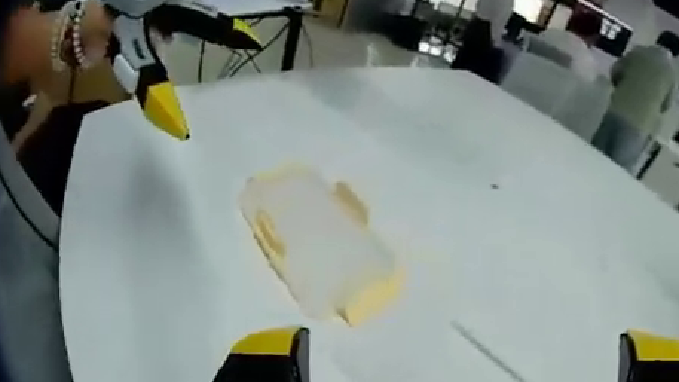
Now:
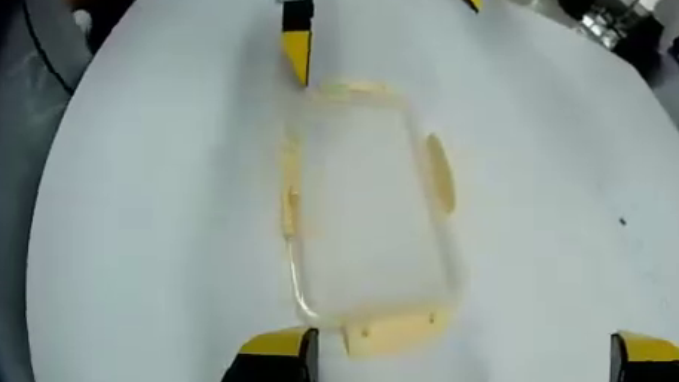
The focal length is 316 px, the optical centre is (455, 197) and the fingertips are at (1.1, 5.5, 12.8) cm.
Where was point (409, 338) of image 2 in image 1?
[380, 301]
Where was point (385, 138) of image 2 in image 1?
[309, 195]
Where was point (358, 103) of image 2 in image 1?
[281, 179]
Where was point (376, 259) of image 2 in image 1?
[337, 264]
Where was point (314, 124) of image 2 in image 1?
[259, 199]
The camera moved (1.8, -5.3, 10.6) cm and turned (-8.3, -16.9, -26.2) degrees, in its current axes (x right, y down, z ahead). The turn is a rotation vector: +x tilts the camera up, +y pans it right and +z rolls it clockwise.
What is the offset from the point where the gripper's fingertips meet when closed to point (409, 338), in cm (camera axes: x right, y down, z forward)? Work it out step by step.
Match in image 1: (380, 301)
Lens distortion: too large to triangulate
Estimated depth ≈ 17.2 cm
Right of the camera ≈ -2.8 cm
Down from the camera ≈ 8.3 cm
From the fingertips = (right, down, depth) − fingertips = (-2.8, 8.3, 17.2) − (1.1, 5.5, 12.8) = (-3.9, 2.8, 4.4) cm
Is that point where the fingertips would close? no
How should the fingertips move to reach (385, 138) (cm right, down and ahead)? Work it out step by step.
Match in image 1: (309, 195)
Lens distortion: too large to triangulate
Estimated depth ≈ 23.7 cm
Right of the camera ≈ -5.4 cm
Down from the camera ≈ -4.5 cm
From the fingertips = (right, down, depth) − fingertips = (-5.4, -4.5, 23.7) − (1.1, 5.5, 12.8) = (-6.5, -10.0, 10.9) cm
Is that point where the fingertips would close? no
